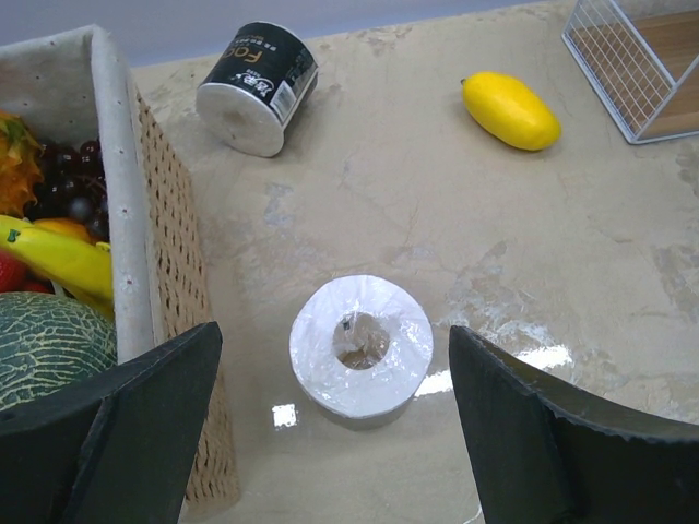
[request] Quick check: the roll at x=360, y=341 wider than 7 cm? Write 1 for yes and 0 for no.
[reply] 1
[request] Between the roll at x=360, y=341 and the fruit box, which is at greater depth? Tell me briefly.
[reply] Looks like the fruit box.
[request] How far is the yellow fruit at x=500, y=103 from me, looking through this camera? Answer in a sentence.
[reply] The yellow fruit at x=500, y=103 sits about 45.5 cm away.
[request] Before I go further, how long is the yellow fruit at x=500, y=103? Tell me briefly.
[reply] Roughly 11.3 cm.
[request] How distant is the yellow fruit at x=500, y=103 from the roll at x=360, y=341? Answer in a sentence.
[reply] It's about 31.8 cm.
